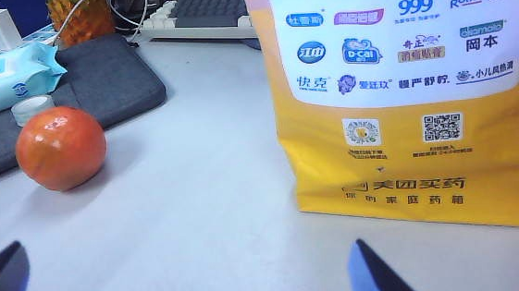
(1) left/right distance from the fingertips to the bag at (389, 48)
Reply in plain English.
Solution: 8.7 centimeters to the right, roughly.
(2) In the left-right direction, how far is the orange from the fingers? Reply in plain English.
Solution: Estimate: 14.4 centimeters to the left.
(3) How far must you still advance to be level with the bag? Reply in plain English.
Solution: 12.9 centimeters more.
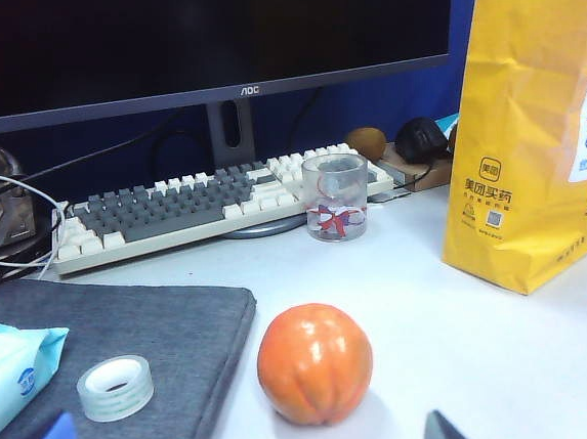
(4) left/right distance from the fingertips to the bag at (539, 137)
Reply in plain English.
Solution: 20.4 centimeters to the right, roughly.
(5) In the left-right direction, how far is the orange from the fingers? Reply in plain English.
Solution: Estimate: 2.1 centimeters to the right.
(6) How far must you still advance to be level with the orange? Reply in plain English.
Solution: 14.0 centimeters more.
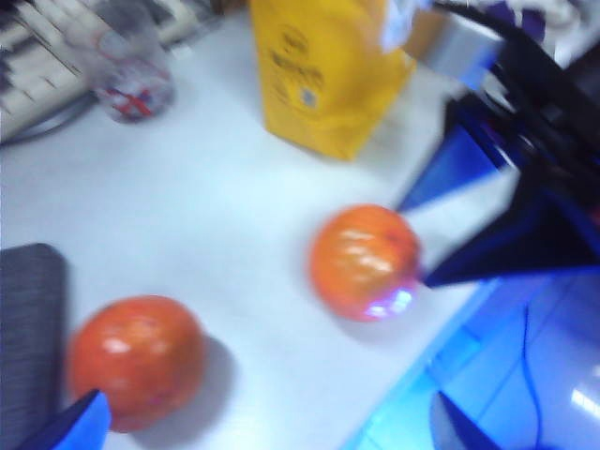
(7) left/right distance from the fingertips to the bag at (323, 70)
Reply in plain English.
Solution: 1.8 centimeters to the right, roughly.
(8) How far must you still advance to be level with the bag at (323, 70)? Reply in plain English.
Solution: 26.2 centimeters more.
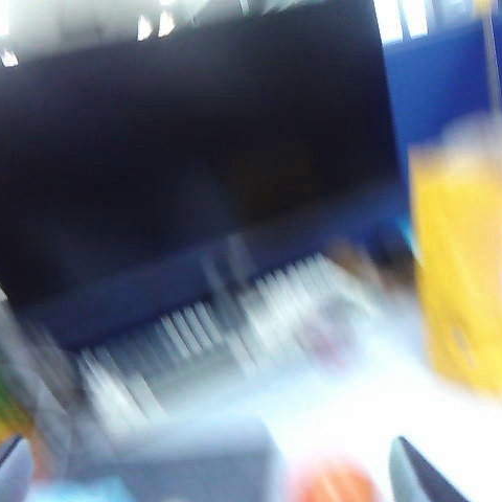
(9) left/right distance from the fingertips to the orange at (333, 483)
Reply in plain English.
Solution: 7.0 centimeters to the right, roughly.
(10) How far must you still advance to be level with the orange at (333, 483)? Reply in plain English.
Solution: 17.5 centimeters more.
